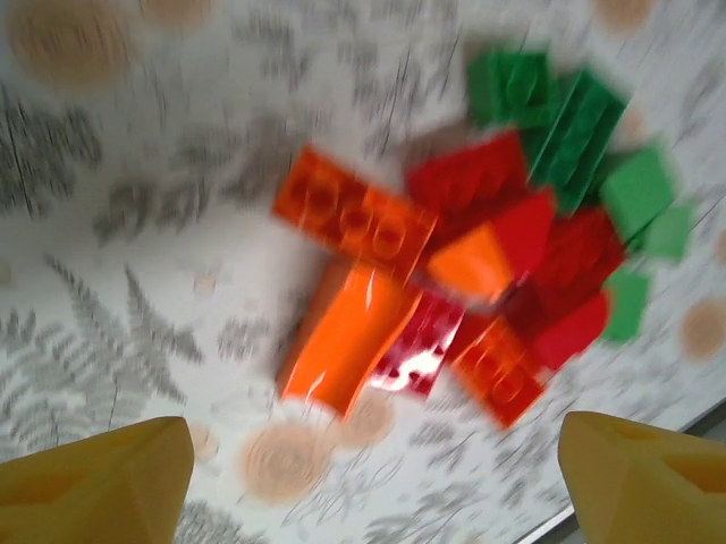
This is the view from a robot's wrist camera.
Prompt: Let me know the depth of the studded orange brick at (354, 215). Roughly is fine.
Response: Depth: 0.18 m.

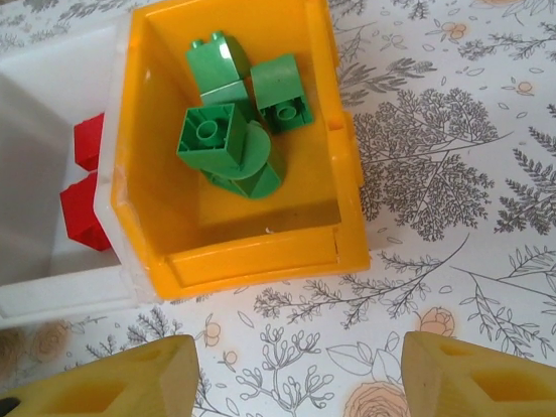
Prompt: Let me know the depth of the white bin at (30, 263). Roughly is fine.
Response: Depth: 0.28 m.

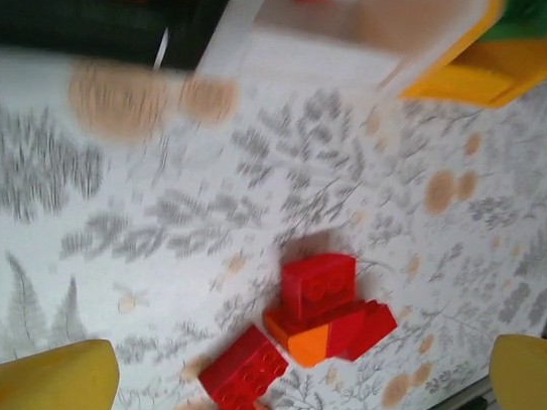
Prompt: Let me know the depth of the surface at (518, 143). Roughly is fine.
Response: Depth: 0.38 m.

